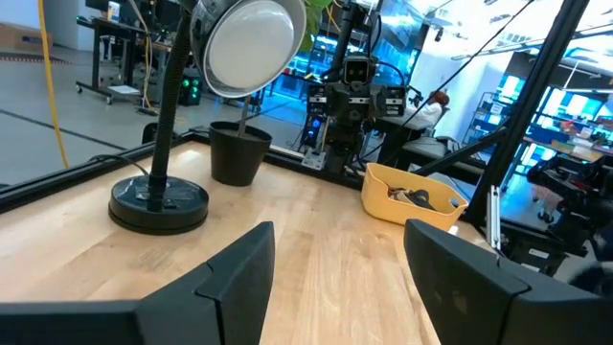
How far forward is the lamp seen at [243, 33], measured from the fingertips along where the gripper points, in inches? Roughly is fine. Approx. 9 inches
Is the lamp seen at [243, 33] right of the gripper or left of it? Left
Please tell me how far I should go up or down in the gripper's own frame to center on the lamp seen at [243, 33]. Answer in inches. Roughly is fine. Up by 3 inches
